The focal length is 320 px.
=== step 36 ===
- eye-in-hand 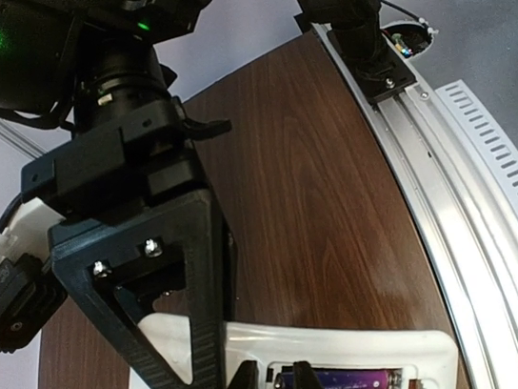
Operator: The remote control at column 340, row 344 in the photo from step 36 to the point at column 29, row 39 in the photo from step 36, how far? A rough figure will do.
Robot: About 173 mm.
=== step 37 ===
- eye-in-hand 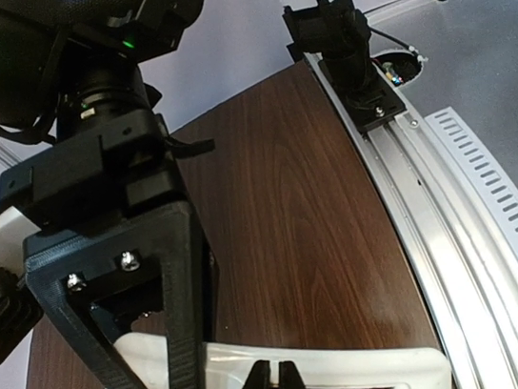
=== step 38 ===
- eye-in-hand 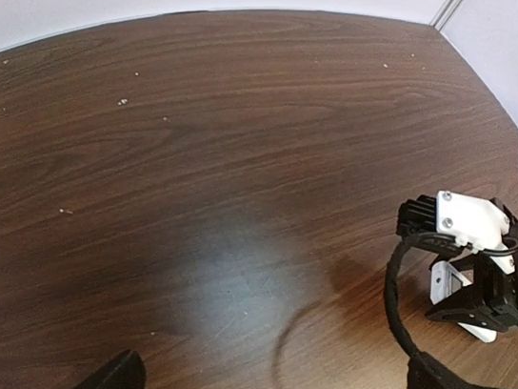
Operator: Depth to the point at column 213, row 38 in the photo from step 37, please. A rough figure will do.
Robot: About 539 mm.
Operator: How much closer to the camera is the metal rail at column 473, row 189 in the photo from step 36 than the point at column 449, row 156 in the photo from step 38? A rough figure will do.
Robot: 158 mm.
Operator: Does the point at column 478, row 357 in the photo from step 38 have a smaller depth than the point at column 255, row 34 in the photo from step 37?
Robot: Yes.
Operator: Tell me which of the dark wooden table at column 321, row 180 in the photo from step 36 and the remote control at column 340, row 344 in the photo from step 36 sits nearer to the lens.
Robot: The remote control.
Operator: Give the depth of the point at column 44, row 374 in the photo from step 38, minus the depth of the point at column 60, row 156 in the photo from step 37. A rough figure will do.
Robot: 102 mm.
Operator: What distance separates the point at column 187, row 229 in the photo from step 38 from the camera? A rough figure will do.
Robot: About 279 mm.
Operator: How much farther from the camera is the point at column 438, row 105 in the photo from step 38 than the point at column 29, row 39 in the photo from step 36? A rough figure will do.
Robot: 369 mm.
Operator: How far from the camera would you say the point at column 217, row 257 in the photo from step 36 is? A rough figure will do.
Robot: About 104 mm.
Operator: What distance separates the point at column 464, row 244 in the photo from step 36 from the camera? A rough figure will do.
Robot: About 238 mm.
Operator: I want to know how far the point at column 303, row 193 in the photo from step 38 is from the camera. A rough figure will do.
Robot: About 323 mm.
